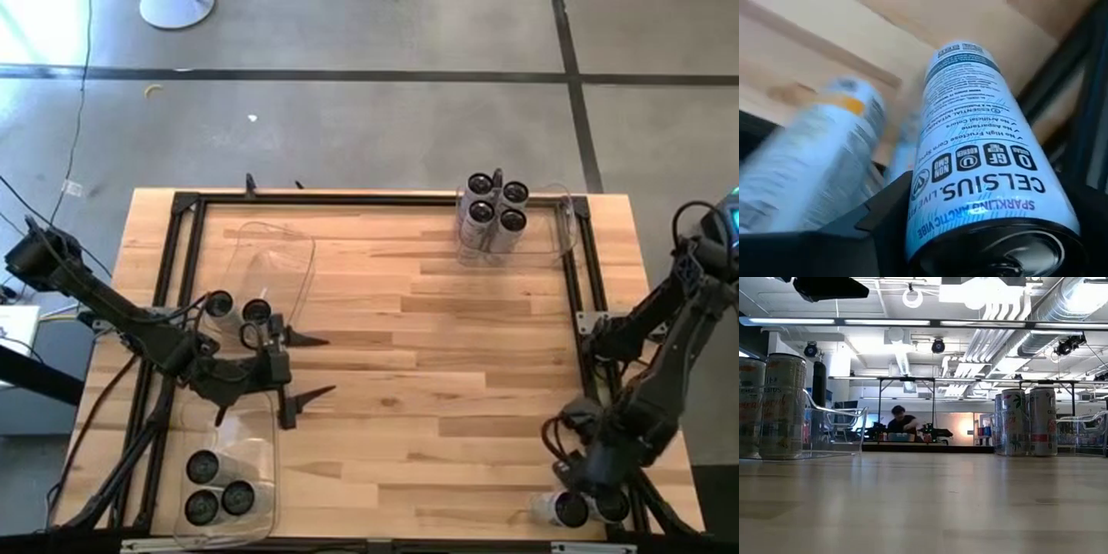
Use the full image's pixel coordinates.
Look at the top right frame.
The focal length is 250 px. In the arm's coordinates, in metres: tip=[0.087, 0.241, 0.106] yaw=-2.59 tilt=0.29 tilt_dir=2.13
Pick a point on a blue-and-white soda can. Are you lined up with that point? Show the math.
Blue-and-white soda can: pixel (976, 154)
Spot straight below the gripper: (974, 74)
Offset right in the picture ≈ -0.006 m
Offset up in the picture ≈ 0.032 m (measured in the arm's xy plane; from this camera angle, the point appears below the landing spot)
Picture right, in the arm's axes = (cos(yaw), sin(yaw)) = (cos(-2.59), sin(-2.59)) = (-0.852, -0.524)
Picture up, in the arm's axes = (-sin(yaw), cos(yaw)) = (0.524, -0.852)
Move = offset right × picture right + offset up × picture up = -0.006 × (-0.852, -0.524) + 0.032 × (0.524, -0.852) = (0.022, -0.024) m
Target = tip + move = (0.087, 0.241) + (0.022, -0.024) = (0.109, 0.217) m
Length of the move = √(0.022² + (-0.024)²) = 0.033 m
Lined up (within 0.02 m)? 0.033 ≥ 0.02, so no
